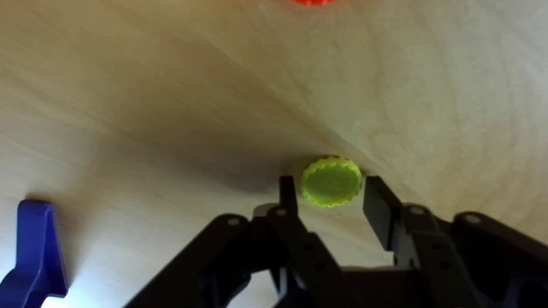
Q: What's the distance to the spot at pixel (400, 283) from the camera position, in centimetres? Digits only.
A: 9.0
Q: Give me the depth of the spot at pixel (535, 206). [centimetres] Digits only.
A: 18.6
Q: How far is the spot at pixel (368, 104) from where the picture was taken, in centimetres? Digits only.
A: 14.3
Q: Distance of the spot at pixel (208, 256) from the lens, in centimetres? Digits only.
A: 9.8
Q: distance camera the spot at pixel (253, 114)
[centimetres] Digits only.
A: 14.5
